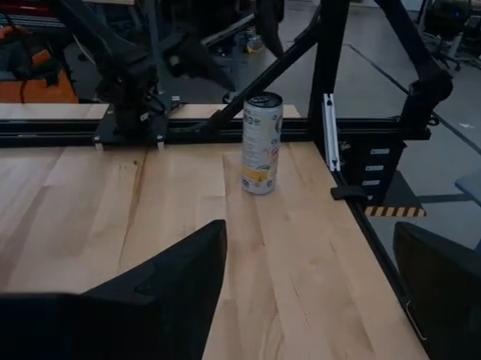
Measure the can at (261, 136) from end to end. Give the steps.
Real size: about 16.0 cm
Edges: (258, 194), (264, 92)
Size in the image = sqrt((264 - 258)^2 + (194 - 92)^2) = 102 px
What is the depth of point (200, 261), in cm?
7.9
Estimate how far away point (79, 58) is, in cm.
273.2
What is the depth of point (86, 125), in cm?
63.0
